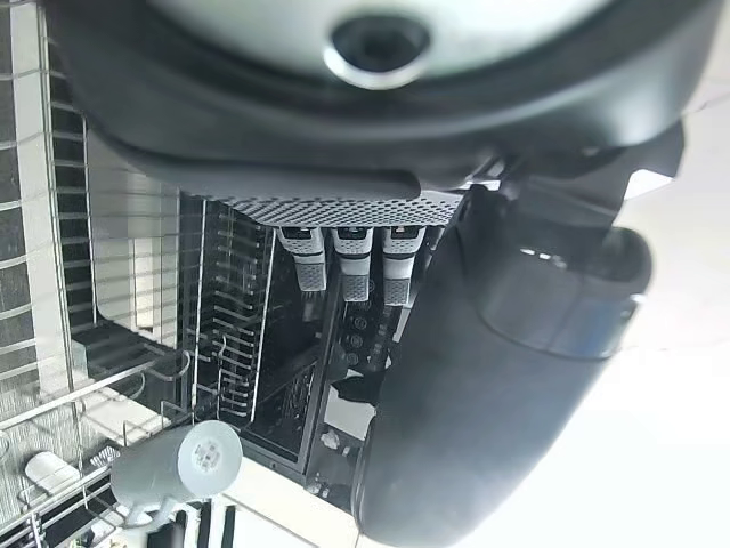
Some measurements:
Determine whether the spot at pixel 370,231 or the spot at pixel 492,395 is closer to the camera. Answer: the spot at pixel 492,395
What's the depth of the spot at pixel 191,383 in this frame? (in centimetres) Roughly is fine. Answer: 51 centimeters
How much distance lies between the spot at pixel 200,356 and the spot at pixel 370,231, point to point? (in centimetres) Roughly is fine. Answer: 45 centimeters
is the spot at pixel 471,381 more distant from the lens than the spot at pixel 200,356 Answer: no
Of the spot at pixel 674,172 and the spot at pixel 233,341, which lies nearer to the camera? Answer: the spot at pixel 674,172
